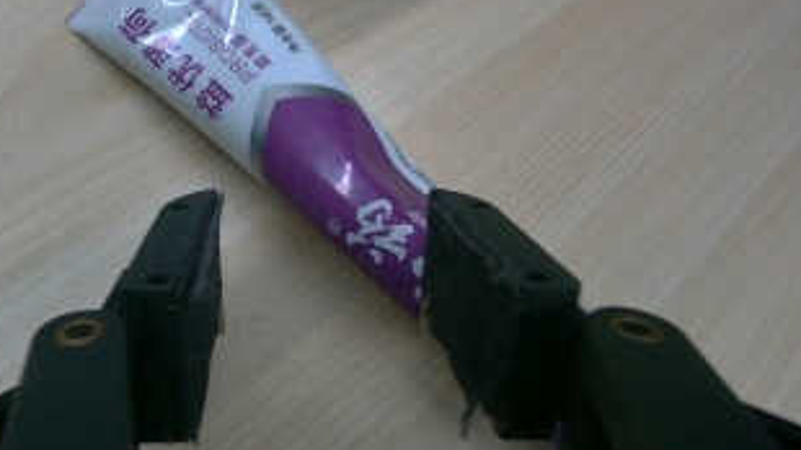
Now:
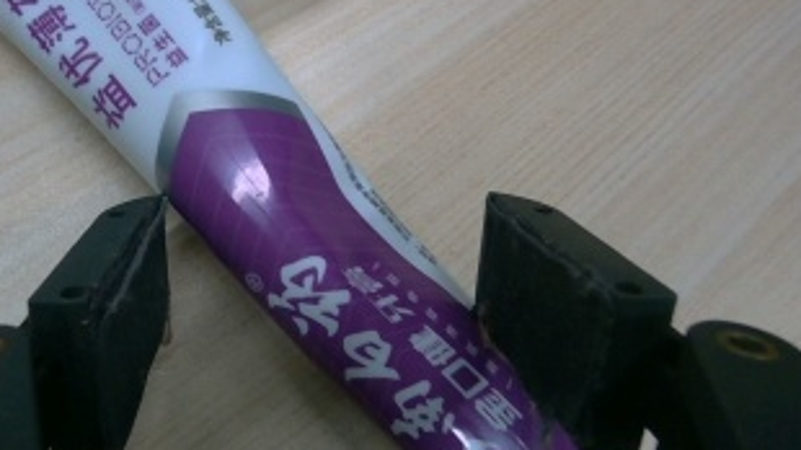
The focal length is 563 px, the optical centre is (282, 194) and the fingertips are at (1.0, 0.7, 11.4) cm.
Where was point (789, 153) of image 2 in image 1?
[774, 140]
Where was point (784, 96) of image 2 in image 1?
[761, 94]
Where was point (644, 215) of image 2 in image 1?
[653, 193]
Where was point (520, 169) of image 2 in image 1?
[539, 157]
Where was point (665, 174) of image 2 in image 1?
[666, 159]
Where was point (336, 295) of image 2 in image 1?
[403, 227]
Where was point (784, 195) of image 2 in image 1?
[775, 174]
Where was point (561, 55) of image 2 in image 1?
[562, 68]
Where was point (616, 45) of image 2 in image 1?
[608, 59]
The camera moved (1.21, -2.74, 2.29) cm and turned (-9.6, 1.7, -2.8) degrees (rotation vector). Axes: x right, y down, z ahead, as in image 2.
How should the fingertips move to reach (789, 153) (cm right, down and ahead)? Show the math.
Match in image 1: (774, 140)
Lens distortion: small
With the camera's turn undone = (774, 140) rotated by (9.6, -1.7, 2.8) degrees = (762, 69)
Shift in y = 69 - 153 = -84 px
Pixels from centre = 69 - 194 = -125 px
Depth = (focal length * move down - pixels from centre * move ahead) / shift = (563 * (-2.74) - (-125) * 2.29) / (-84) = (-1542.62 - (-286.25)) / (-84) = -1256.37 / (-84) = 15.0 cm
Right of the camera ~ 13.7 cm
Down from the camera ~ -1.1 cm
Offset = (right, down, depth) - fingertips = (13.7, -1.1, 15.0) - (1.0, 0.7, 11.4) = (12.7, -1.8, 3.6) cm
Between the fingers? no
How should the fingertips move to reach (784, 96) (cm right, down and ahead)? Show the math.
Match in image 1: (761, 94)
Lens distortion: small
With the camera's turn undone = (761, 94) rotated by (9.6, -1.7, 2.8) degrees = (758, 21)
Shift in y = 21 - 96 = -75 px
Pixels from centre = 21 - 194 = -173 px
Depth = (focal length * move down - pixels from centre * move ahead) / shift = (563 * (-2.74) - (-173) * 2.29) / (-75) = (-1542.62 - (-396.17)) / (-75) = -1146.45 / (-75) = 15.3 cm
Right of the camera ~ 13.8 cm
Down from the camera ~ -2.7 cm
Offset = (right, down, depth) - fingertips = (13.8, -2.7, 15.3) - (1.0, 0.7, 11.4) = (12.8, -3.4, 3.9) cm
Between the fingers? no
